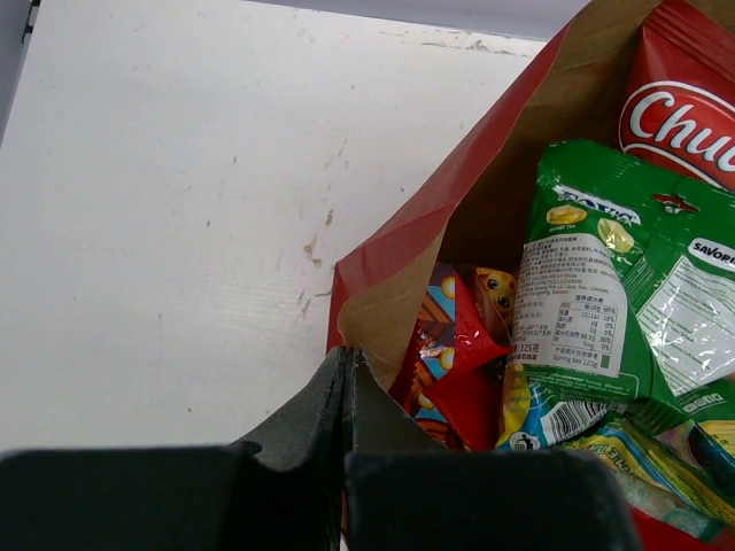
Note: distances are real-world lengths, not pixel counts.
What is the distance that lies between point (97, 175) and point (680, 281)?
44.5 cm

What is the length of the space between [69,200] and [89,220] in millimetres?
28

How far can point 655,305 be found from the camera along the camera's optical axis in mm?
158

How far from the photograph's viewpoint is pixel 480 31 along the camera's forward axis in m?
0.420

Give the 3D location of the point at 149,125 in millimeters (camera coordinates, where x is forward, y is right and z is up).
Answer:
(407, -207, 141)

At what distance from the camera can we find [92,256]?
0.390 meters

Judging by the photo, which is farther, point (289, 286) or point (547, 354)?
point (289, 286)

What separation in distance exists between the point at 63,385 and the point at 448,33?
18.27 inches

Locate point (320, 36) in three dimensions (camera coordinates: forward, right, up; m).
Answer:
(0.419, -0.051, 0.229)

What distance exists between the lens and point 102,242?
0.392 metres

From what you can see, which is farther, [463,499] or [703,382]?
[703,382]

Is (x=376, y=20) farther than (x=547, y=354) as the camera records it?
Yes

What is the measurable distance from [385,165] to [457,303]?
0.247 metres

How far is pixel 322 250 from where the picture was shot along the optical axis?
0.389m

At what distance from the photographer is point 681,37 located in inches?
6.69

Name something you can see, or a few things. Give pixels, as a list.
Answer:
- part-filled paper bag (494, 172)

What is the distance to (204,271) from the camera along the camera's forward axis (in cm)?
38.7

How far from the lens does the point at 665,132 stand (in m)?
0.180
